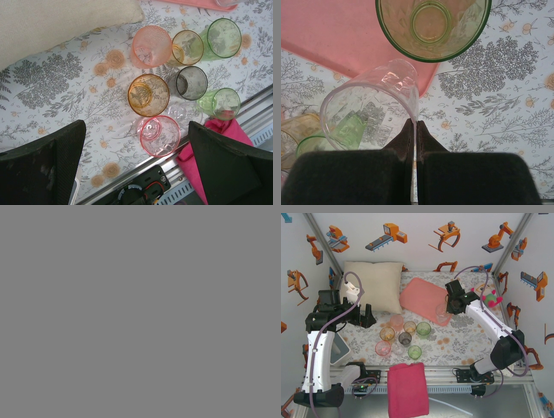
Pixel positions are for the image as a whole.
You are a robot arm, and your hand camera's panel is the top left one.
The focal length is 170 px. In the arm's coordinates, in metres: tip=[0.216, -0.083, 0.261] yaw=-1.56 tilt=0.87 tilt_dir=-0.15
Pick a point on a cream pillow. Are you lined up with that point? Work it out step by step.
Cream pillow: at (64, 21)
Going straight down, the gripper lands at: (117, 108)
Error right in the image ≈ -0.093 m
Error up in the image ≈ 0.150 m
Image right, in the arm's axes = (cos(yaw), sin(yaw)) = (cos(-1.56), sin(-1.56)) = (0.011, -1.000)
Image up, in the arm's axes = (-sin(yaw), cos(yaw)) = (1.000, 0.011)
Move = error right · image right + error up · image up = -0.093 · (0.011, -1.000) + 0.150 · (1.000, 0.011) = (0.149, 0.095) m
Goal = tip + move = (0.216, -0.083) + (0.149, 0.095) = (0.365, 0.012) m
Length of the move = √(0.149² + 0.095²) = 0.177 m
Lined up (within 0.02 m)? 0.177 ≥ 0.02, so no
